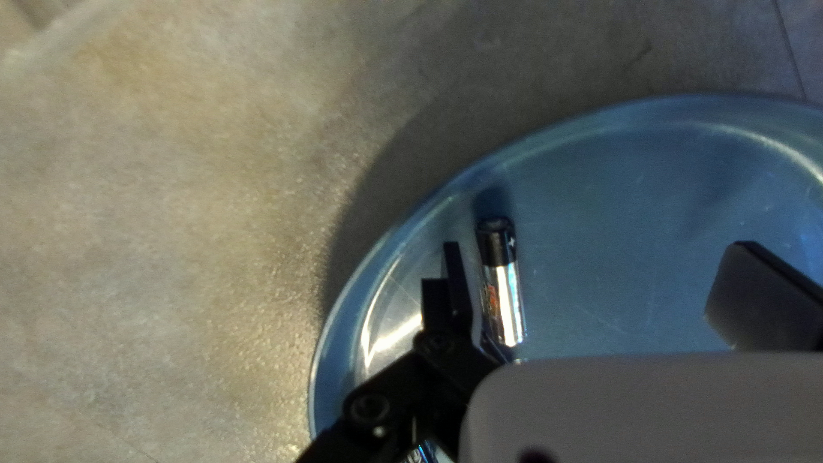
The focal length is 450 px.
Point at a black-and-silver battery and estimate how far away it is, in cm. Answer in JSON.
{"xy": [503, 287], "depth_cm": 16.9}
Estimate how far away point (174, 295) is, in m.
0.18
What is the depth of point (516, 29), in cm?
14.0
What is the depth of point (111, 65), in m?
0.14
